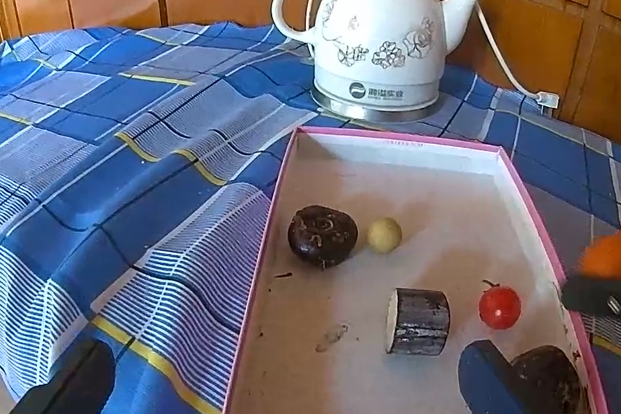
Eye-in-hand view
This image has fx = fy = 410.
Q1. If the red tomato at (499,306) and the white floral kettle were swept leftward together in the camera's view, which of the red tomato at (499,306) or the white floral kettle would be at the back, liable to be bumped from behind?
A1. the red tomato

Q2. Suppose someone pokes the pink-rimmed white tray at (448,211) so it slides right in the picture; does it go toward the centre or away from the centre of the frame?
A2. away from the centre

Q3. A rope from the camera is just long enough to reach the dark round fruit at (320,237). Would it reach the white floral kettle too?
A3. no

Q4. In image pixels, stepping by dx = x of the cut dark cylinder at (418,321) minus x of the dark round fruit at (320,237) moves you which way, right or left?
A4. right

Q5. If a sonar at the camera pinged, whose echo would come back first, the white floral kettle or the dark round fruit at (320,237)?
A5. the dark round fruit

Q6. Suppose the red tomato at (499,306) is moved to where the dark round fruit at (320,237) now sits. Which way does it go in the image, left or right?
A6. left

